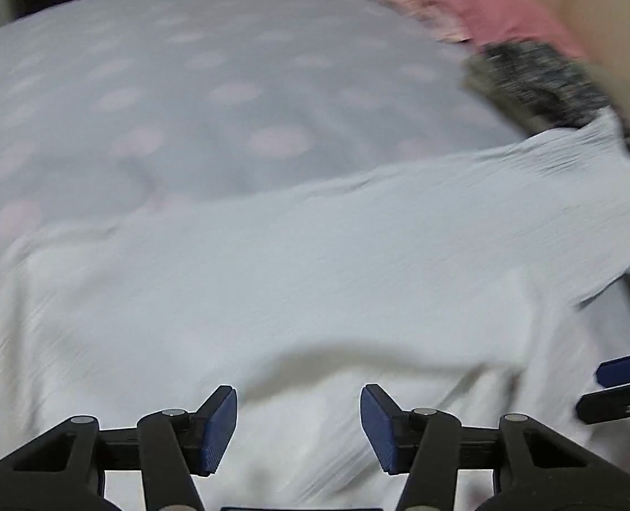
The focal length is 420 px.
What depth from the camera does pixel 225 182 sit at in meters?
0.410

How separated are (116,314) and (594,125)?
64.5 cm

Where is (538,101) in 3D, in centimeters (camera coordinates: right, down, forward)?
(31.9, -22.7, 50.4)

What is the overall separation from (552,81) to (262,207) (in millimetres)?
512

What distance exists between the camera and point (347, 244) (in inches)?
14.36

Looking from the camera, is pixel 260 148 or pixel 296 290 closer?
pixel 296 290

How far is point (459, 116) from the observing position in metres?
0.561

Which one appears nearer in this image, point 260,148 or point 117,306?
point 117,306

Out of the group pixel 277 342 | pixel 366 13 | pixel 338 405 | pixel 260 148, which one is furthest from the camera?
pixel 366 13

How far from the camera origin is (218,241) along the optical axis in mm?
353

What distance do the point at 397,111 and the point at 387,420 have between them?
51.3cm

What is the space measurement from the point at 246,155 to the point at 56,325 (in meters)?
0.264

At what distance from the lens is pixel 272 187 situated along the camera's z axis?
410 millimetres

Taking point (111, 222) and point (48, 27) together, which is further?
point (48, 27)

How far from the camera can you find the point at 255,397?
259 millimetres

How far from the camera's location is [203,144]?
45.1 centimetres

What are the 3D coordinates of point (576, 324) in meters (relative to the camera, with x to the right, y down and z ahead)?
(0.250, 0.061, 0.334)

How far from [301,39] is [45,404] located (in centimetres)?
71.2

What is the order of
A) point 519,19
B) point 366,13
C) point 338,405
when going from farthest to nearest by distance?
point 366,13 → point 519,19 → point 338,405

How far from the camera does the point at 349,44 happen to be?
707mm

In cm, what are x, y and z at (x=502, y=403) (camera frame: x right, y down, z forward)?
(14.3, 10.9, 27.6)

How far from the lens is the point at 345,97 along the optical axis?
0.553m

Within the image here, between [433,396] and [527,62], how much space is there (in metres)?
0.554
